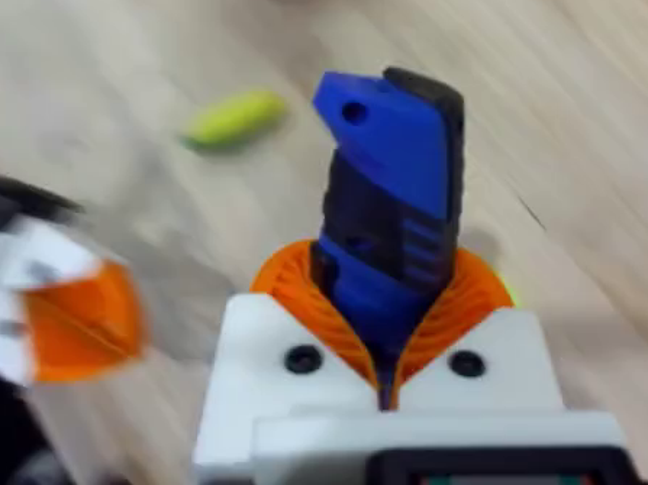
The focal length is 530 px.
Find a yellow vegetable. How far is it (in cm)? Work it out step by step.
Pixel: (244, 115)
Opposite edges: (227, 100), (241, 138)
Apparent size = √((241 − 227)² + (138 − 100)²) = 40 px
True size ≈ 3.5 cm
Depth = focal length × true size ÷ apparent size = 530 × 3.5 ÷ 40 = 46.4 cm
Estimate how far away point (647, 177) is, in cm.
43.3
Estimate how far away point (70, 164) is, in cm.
50.7
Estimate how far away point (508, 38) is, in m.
0.472
